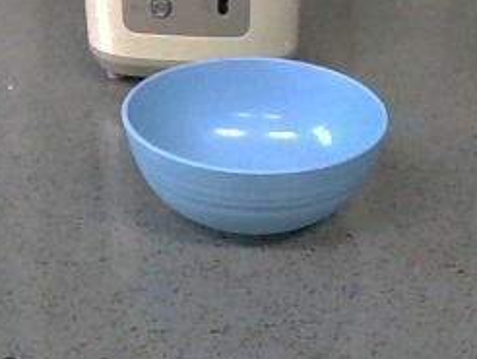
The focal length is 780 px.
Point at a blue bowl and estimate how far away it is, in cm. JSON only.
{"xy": [254, 146], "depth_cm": 44.9}
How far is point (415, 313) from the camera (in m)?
0.346
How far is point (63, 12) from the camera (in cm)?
70.7
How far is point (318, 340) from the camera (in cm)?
32.8
